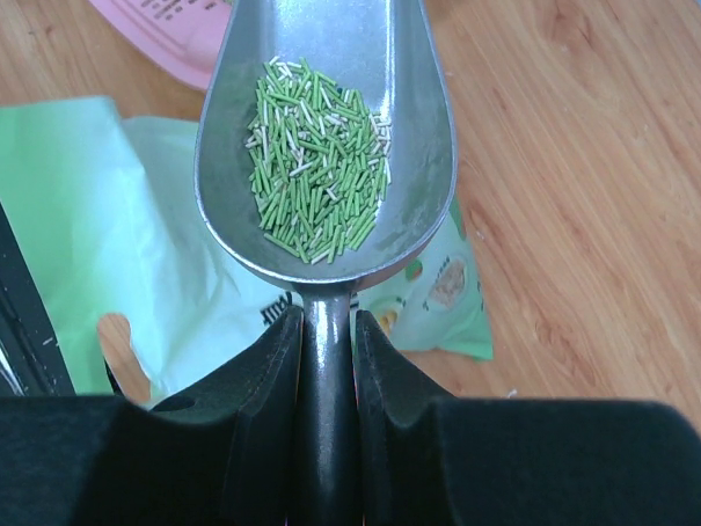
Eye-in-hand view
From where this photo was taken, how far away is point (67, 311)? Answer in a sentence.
Point (67, 311) is at a depth of 0.226 m.

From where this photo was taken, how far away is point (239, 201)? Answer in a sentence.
Point (239, 201) is at a depth of 0.149 m.

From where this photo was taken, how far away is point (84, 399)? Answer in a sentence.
Point (84, 399) is at a depth of 0.034 m.

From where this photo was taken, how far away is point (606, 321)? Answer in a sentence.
Point (606, 321) is at a depth of 0.437 m.

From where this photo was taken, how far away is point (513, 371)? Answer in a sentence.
Point (513, 371) is at a depth of 0.422 m.

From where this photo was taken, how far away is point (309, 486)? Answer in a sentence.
Point (309, 486) is at a depth of 0.095 m.

